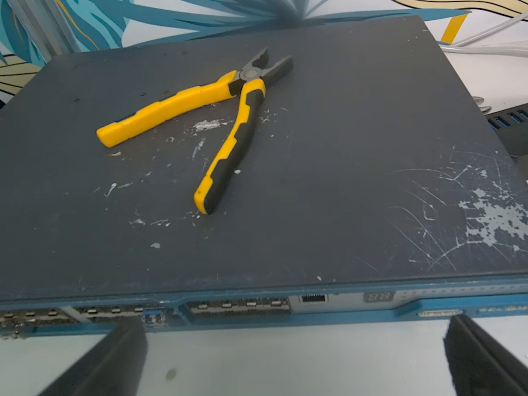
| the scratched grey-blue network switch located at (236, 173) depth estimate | 22 cm |
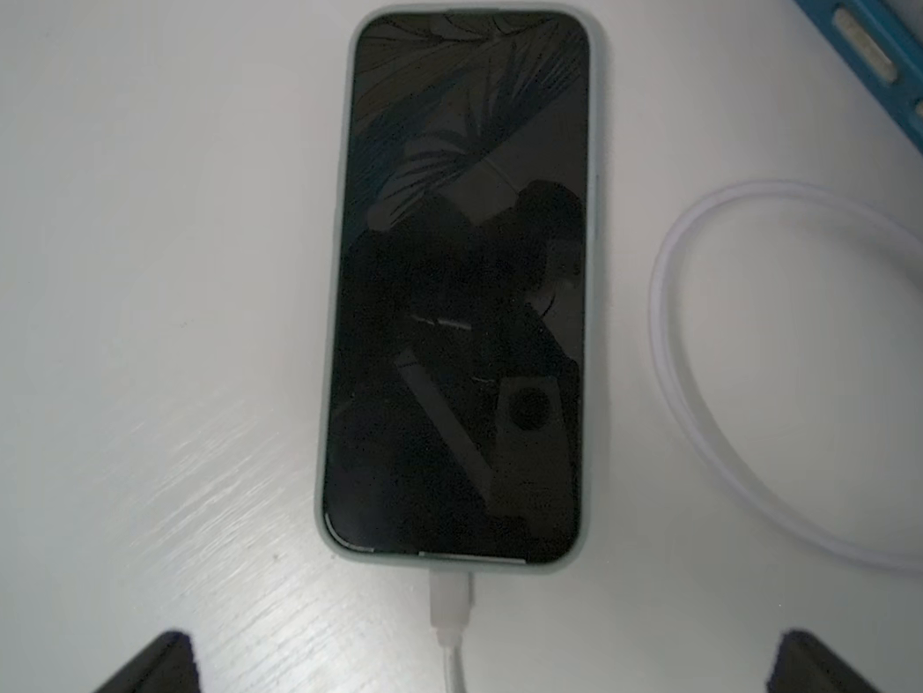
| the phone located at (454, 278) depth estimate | 17 cm |
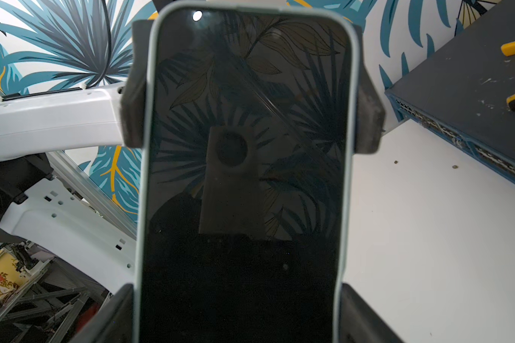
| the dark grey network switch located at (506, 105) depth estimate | 30 cm |
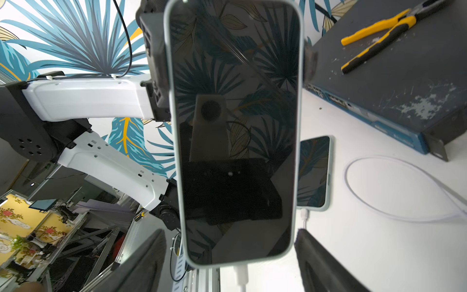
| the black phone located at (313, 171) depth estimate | 31 cm |
